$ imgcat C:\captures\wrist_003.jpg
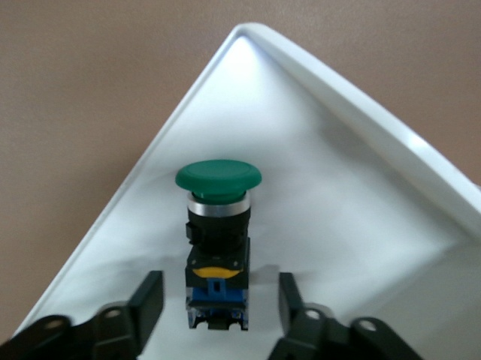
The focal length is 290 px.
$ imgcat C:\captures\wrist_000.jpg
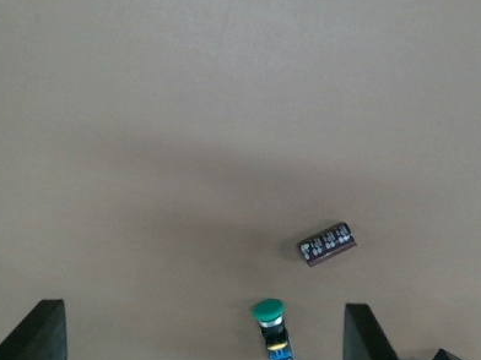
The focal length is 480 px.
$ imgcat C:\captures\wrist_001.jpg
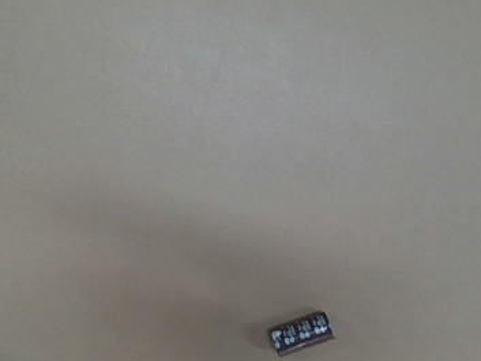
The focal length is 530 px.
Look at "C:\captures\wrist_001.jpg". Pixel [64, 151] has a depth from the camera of 54.6 cm.
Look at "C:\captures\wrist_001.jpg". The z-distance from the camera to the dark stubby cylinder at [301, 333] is 54.2 cm.
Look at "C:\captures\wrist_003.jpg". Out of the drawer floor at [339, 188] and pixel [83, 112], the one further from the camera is pixel [83, 112].
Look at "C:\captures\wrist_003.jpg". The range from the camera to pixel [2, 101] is 21.8 cm.
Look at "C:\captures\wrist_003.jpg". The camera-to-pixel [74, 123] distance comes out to 22.1 cm.
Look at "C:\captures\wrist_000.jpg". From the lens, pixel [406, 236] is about 57.3 cm away.
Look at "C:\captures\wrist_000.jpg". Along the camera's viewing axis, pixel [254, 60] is 53.1 cm out.
